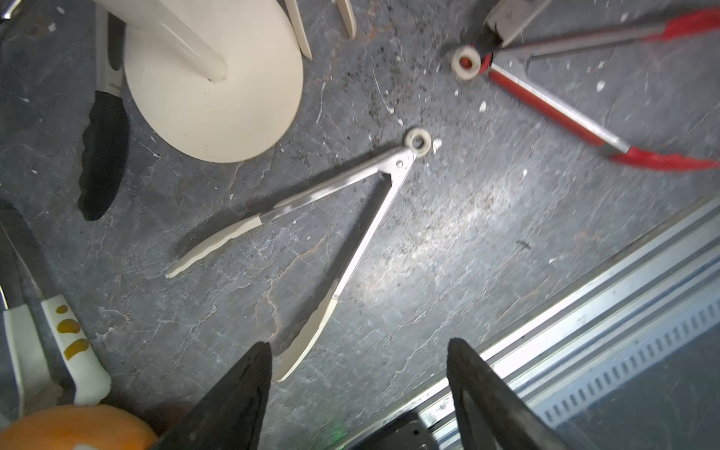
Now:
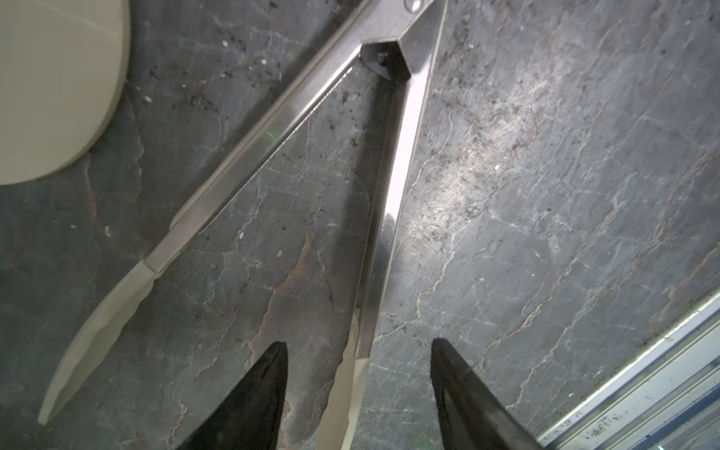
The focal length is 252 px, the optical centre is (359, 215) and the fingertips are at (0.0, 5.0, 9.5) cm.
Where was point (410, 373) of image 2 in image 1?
[350, 330]
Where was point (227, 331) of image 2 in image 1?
[263, 269]
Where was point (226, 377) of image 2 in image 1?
[249, 297]
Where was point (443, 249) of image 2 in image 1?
[386, 264]
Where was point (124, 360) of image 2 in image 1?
[198, 266]
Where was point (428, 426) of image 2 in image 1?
[349, 371]
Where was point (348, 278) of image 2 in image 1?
[337, 262]
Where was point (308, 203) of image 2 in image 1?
[332, 218]
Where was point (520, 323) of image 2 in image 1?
[414, 319]
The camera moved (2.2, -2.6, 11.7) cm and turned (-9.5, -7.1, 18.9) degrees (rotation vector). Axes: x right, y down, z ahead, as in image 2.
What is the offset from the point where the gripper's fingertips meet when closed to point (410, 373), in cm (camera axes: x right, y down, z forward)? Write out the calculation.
Same point in image 1: (350, 330)
Lens distortion: small
Without the rotation = (350, 330) rotated by (9.5, 7.1, -18.9) degrees = (410, 276)
Shift in y = 276 - 373 = -97 px
Pixels from centre = 276 - 215 = 61 px
Depth = (focal length * move down - pixels from centre * move ahead) / shift = (252 * (-2.6) - 61 * 11.7) / (-97) = (-655.2 - 713.7) / (-97) = -1368.9 / (-97) = 14.1 cm
Right of the camera ~ 2.8 cm
Down from the camera ~ 8.3 cm
From the fingertips = (right, down, depth) - fingertips = (2.8, 8.3, 14.1) - (0.0, 5.0, 9.5) = (2.8, 3.3, 4.6) cm
If I closed now, would that point be between the fingertips? no
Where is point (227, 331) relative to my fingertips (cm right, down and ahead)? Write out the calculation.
Same point in image 1: (263, 269)
Lens distortion: small
Without the rotation = (263, 269) rotated by (9.5, 7.1, -18.9) degrees = (313, 247)
Shift in x = 313 - 227 = 86 px
Pixels from centre = 313 - 359 = -46 px
Depth = (focal length * move right - pixels from centre * move ahead) / shift = (252 * 2.2 - (-46) * 11.7) / 86 = (554.4 - (-538.2)) / 86 = 1092.6 / 86 = 12.7 cm
Right of the camera ~ -6.7 cm
Down from the camera ~ 5.5 cm
From the fingertips = (right, down, depth) - fingertips = (-6.7, 5.5, 12.7) - (0.0, 5.0, 9.5) = (-6.7, 0.5, 3.2) cm
If I closed now, would that point be between the fingertips? no
